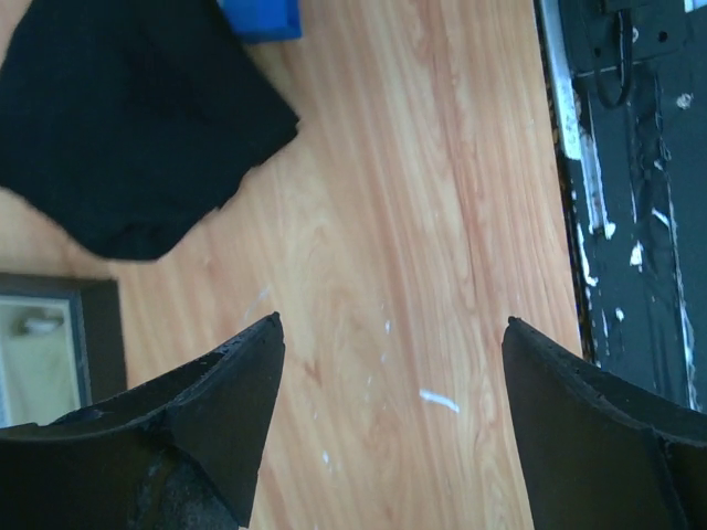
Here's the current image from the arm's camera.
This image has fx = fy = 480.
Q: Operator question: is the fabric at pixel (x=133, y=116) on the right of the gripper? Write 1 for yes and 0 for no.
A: 0
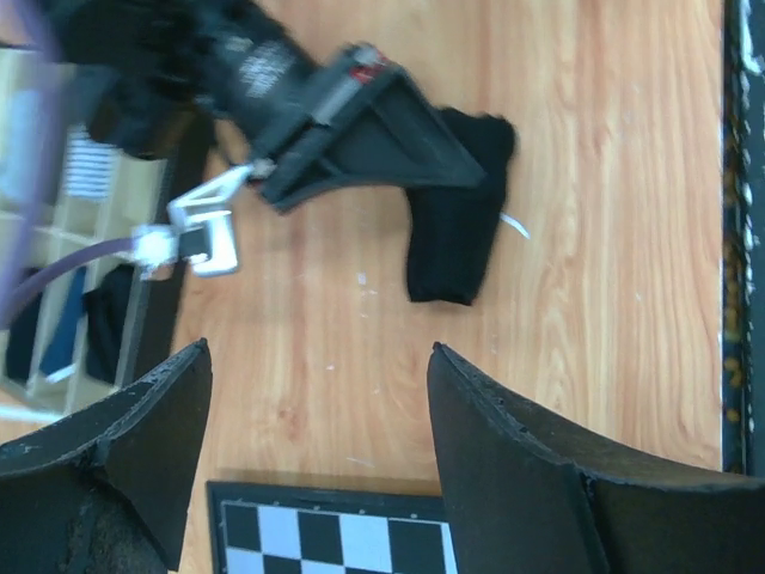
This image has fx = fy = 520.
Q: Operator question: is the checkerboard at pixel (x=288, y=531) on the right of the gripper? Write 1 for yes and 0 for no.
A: 0
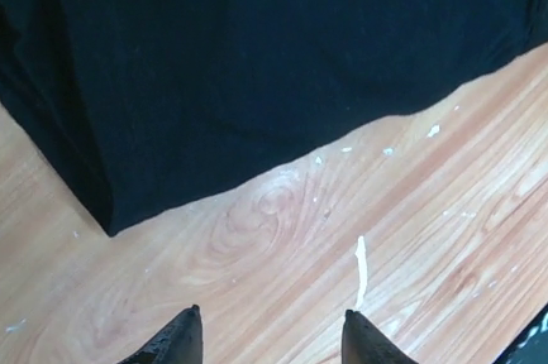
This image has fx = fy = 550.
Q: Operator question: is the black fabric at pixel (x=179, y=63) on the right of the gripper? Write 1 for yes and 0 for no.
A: 0
